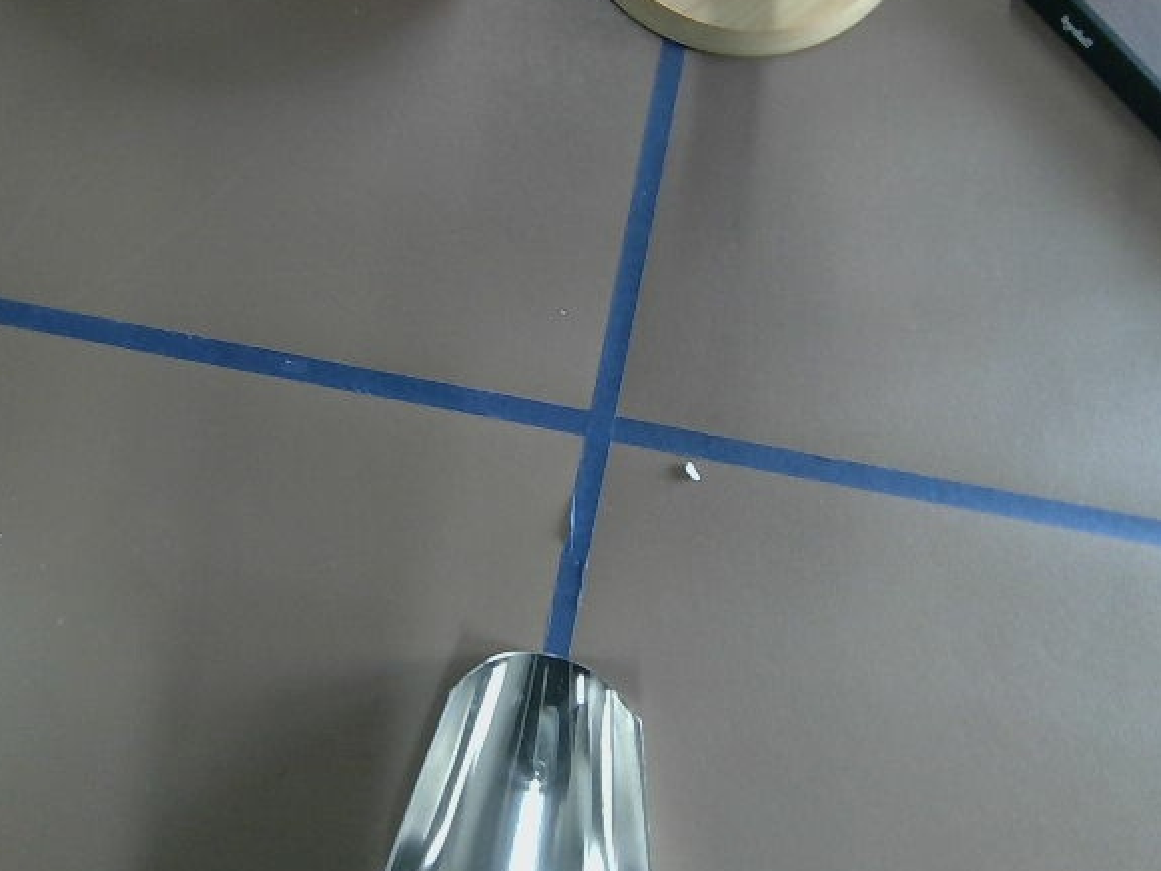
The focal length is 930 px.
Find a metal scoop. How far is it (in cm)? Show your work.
Pixel: (528, 789)
Edge pixels: (422, 768), (642, 768)
Size in pixels = 642 - 422 = 220 px
Real size: about 8.1 cm
Depth = focal length * real size / size in pixels = 930 * 8.1 / 220 = 34.2 cm
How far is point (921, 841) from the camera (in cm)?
35.1
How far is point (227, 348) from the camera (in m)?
0.35
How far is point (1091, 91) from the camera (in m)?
0.38
